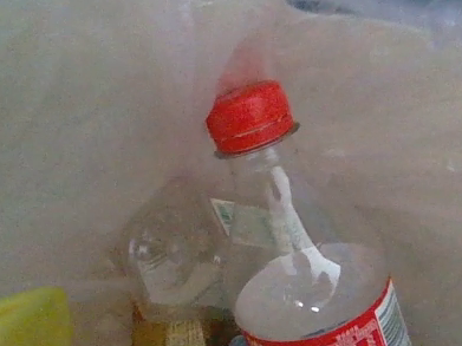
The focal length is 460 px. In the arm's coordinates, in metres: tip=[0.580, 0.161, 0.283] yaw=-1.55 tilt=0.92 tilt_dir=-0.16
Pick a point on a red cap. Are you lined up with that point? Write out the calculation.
Red cap: at (251, 117)
Spot straight below the gripper: (192, 337)
Gap right in the image ≈ 0.003 m
Gap up in the image ≈ 0.064 m
Image right, in the arm's axes = (cos(yaw), sin(yaw)) = (cos(-1.55), sin(-1.55)) = (0.021, -1.000)
Image up, in the arm's axes = (-sin(yaw), cos(yaw)) = (1.000, 0.021)
Move = gap right × image right + gap up × image up = 0.003 × (0.021, -1.000) + 0.064 × (1.000, 0.021) = (0.064, -0.002) m
Goal = tip + move = (0.580, 0.161) + (0.064, -0.002) = (0.644, 0.159) m
Length of the move = √(0.064² + (-0.002)²) = 0.064 m
Lined up (within 0.02 m)? 0.064 ≥ 0.02, so no
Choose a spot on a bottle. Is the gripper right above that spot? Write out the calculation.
Bottle: at (308, 285)
Spot straight below the gripper: (192, 337)
Gap right in the image ≈ 0.028 m
Gap up in the image ≈ 0.013 m
Image right, in the arm's axes = (cos(yaw), sin(yaw)) = (cos(-1.55), sin(-1.55)) = (0.021, -1.000)
Image up, in the arm's axes = (-sin(yaw), cos(yaw)) = (1.000, 0.021)
Move = gap right × image right + gap up × image up = 0.028 × (0.021, -1.000) + 0.013 × (1.000, 0.021) = (0.014, -0.028) m
Goal = tip + move = (0.580, 0.161) + (0.014, -0.028) = (0.594, 0.133) m
Length of the move = √(0.014² + (-0.028)²) = 0.031 m
Lined up (within 0.02 m)? 0.031 ≥ 0.02, so no
